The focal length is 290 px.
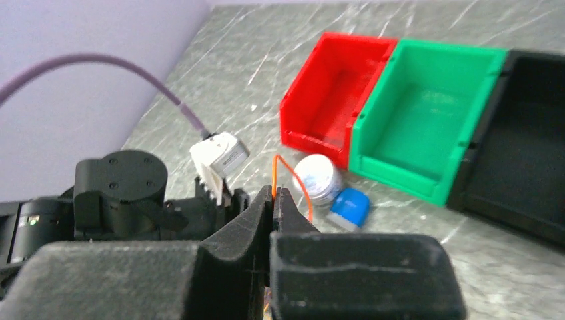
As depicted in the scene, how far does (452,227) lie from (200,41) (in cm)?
70.1

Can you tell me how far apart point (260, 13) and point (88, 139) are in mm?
495

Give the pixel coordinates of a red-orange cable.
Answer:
(274, 175)

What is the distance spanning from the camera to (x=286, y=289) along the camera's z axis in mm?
31

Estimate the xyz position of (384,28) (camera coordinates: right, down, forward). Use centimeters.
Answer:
(16.9, -22.6, 50.0)

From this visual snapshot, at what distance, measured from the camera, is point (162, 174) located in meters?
0.256

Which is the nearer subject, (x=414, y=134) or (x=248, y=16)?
(x=414, y=134)

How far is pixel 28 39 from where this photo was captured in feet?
1.761

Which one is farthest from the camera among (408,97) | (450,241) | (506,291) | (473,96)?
(408,97)

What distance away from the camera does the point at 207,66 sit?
684 millimetres

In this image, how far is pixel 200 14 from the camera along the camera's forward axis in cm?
79.9

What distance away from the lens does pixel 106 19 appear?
62.5 centimetres

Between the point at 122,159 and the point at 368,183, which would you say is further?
the point at 368,183

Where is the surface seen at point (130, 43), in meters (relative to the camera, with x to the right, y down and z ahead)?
(-0.370, -0.271, 0.677)

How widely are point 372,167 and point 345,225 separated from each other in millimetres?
81

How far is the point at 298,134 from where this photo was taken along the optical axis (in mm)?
429

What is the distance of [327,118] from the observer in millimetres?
470

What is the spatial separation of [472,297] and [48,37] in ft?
2.637
